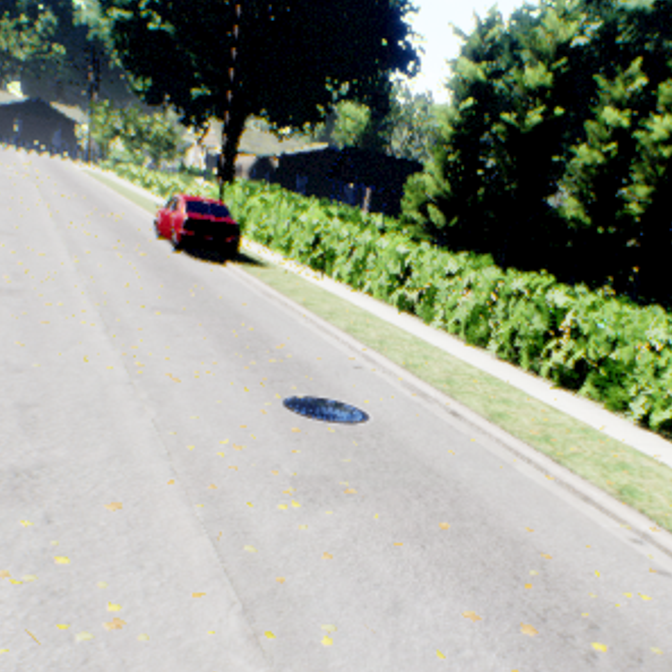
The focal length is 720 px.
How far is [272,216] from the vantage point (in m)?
28.9

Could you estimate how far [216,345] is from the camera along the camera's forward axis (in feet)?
39.0

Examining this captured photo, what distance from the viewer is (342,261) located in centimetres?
2292

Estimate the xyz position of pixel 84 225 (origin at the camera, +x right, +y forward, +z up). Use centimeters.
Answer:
(-829, 2614, 341)

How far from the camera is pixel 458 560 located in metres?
5.64

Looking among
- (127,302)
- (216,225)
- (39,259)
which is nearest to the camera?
(127,302)

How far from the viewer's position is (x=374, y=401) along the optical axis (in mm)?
10224

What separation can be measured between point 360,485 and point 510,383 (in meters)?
6.48

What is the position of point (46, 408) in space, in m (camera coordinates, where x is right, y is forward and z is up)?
(-2.92, 7.59, -0.79)

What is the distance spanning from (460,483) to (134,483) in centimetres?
333

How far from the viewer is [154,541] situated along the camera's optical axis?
5.16 m

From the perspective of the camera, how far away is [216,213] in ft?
76.6

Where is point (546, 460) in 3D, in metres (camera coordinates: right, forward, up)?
(2.55, 8.48, -1.51)

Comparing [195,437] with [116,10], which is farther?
[116,10]

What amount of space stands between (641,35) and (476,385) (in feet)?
151

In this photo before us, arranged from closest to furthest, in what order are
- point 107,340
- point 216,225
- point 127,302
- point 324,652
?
1. point 324,652
2. point 107,340
3. point 127,302
4. point 216,225

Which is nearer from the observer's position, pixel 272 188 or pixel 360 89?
pixel 360 89

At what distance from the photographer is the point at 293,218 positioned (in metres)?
28.8

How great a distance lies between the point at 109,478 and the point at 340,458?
96.3 inches

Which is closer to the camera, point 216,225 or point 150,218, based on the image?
point 216,225

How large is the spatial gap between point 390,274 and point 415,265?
129 cm

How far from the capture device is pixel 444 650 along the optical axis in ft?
14.1

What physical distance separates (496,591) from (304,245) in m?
21.3
